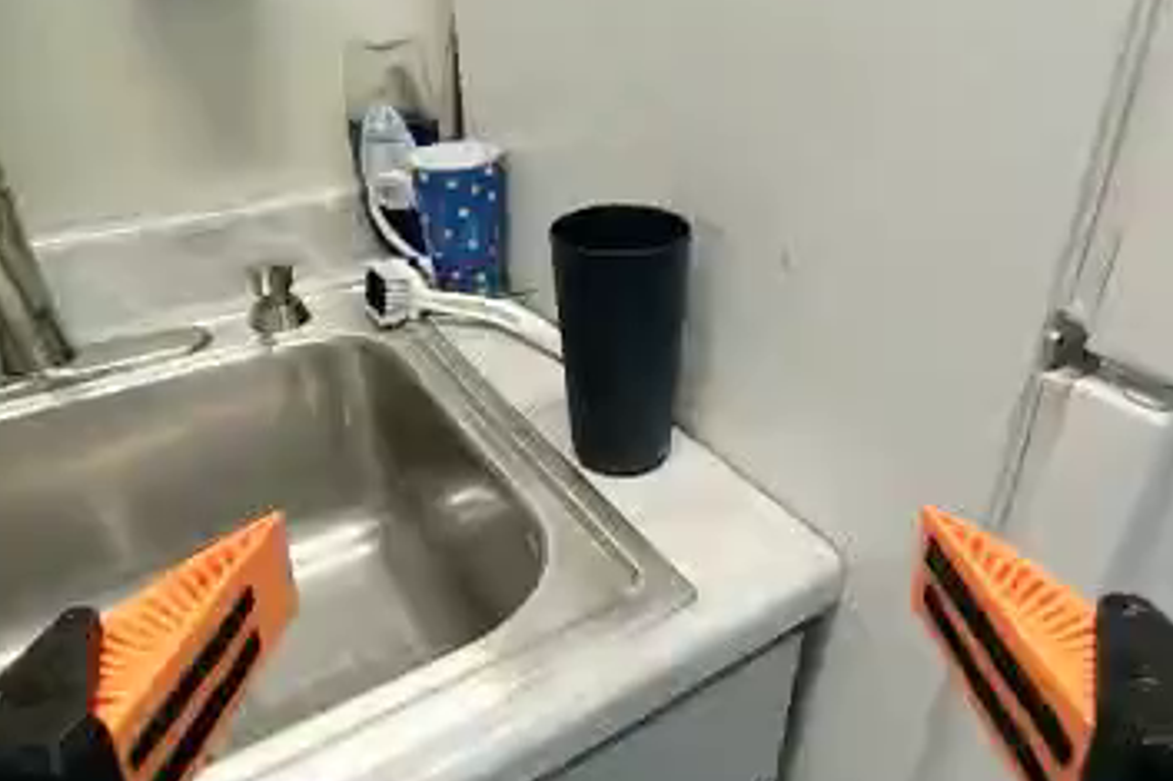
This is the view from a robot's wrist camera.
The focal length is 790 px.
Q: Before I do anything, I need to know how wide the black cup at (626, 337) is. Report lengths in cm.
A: 7.5cm
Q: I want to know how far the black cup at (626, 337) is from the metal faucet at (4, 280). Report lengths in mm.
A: 467mm
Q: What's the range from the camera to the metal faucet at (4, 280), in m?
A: 0.580m
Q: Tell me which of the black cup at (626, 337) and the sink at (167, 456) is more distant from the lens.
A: the sink
